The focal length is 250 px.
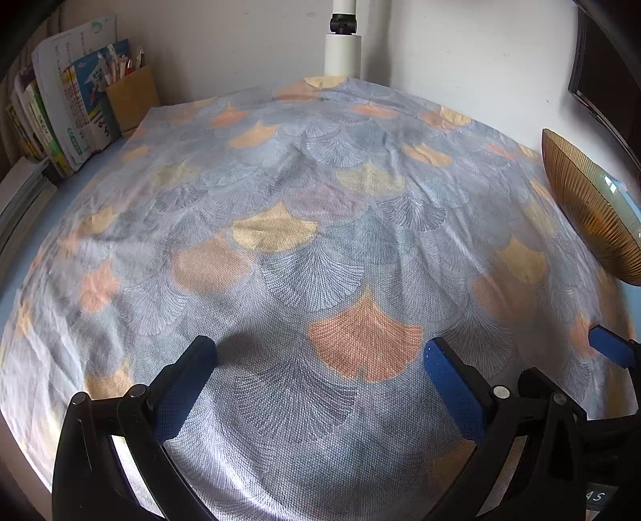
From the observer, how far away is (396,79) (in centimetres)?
29.6

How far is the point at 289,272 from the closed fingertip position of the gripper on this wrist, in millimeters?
36

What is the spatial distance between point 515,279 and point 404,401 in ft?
0.394

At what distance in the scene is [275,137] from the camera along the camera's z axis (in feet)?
0.723

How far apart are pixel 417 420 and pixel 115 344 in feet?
0.563

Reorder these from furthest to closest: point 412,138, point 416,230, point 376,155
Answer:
1. point 412,138
2. point 376,155
3. point 416,230

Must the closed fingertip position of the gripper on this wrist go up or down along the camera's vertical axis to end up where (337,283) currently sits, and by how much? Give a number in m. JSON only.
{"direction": "up", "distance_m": 0.026}

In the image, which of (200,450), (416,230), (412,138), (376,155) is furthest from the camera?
(412,138)

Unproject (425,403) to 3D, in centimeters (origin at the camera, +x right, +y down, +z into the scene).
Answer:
(5.1, 6.5, 9.5)

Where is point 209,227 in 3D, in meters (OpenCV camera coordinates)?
(-0.075, -0.028, 0.158)

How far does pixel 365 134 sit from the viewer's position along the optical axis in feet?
0.721

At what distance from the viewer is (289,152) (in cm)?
20.4

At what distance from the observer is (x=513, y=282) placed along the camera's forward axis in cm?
13.2

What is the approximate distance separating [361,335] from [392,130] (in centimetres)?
22.4

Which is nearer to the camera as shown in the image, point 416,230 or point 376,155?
point 416,230

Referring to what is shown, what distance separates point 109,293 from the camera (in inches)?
4.96

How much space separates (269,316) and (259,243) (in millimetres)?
50

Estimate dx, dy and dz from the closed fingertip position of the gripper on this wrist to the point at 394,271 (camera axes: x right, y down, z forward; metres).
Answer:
(0.045, -0.033, 0.008)

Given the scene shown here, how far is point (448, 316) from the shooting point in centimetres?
12.1

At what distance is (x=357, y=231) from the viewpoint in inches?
6.15

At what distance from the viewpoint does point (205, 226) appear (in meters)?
0.159

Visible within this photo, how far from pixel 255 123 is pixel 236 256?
0.193 m

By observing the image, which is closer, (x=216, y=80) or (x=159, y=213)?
(x=159, y=213)

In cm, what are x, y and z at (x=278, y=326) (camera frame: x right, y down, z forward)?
(-2.0, 2.9, 11.9)

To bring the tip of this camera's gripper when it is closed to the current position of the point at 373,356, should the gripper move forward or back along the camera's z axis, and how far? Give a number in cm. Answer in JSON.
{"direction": "back", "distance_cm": 2.0}

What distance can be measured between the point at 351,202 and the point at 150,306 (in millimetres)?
152
